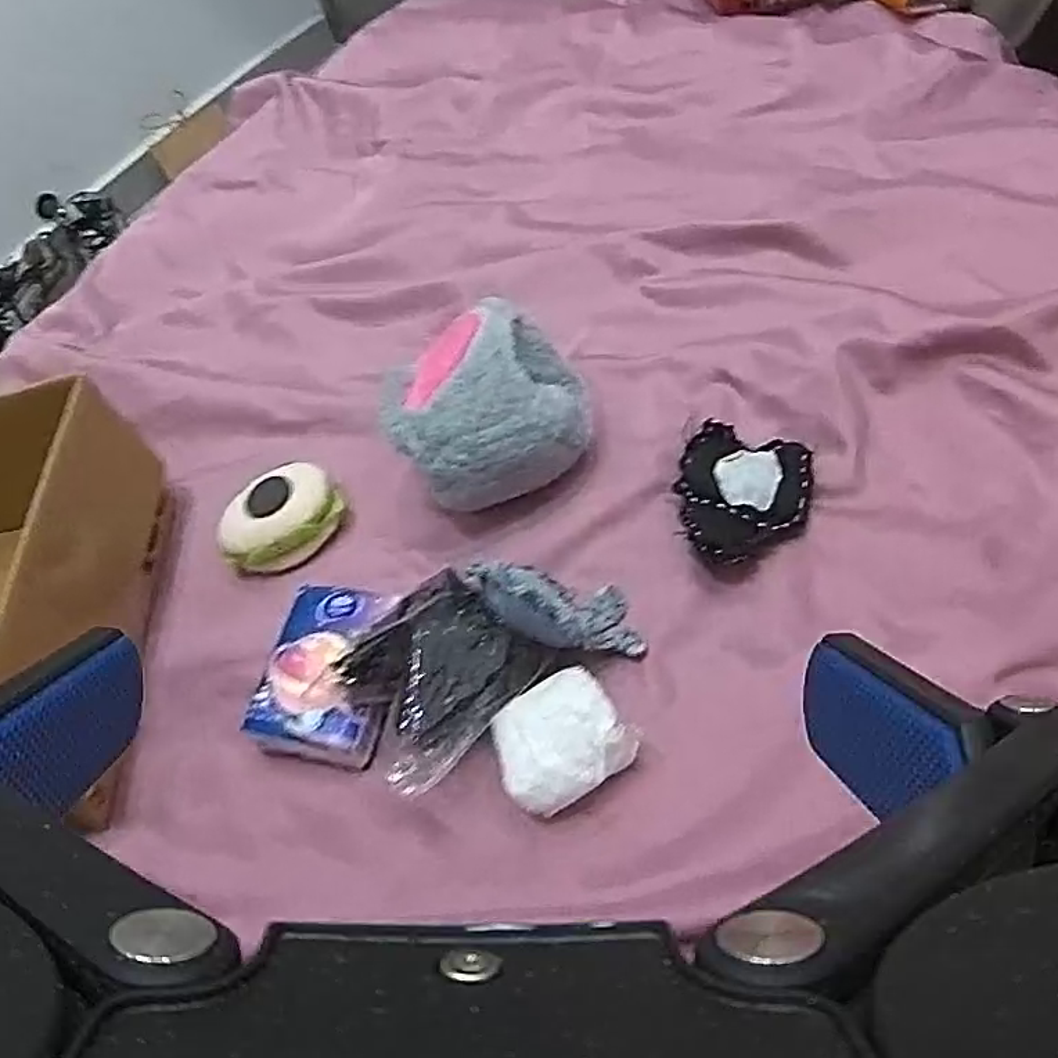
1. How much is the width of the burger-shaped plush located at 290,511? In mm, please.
61 mm.
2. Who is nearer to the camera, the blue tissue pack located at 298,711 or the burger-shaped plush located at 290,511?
The blue tissue pack.
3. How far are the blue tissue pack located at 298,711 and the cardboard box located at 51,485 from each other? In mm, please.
150 mm.
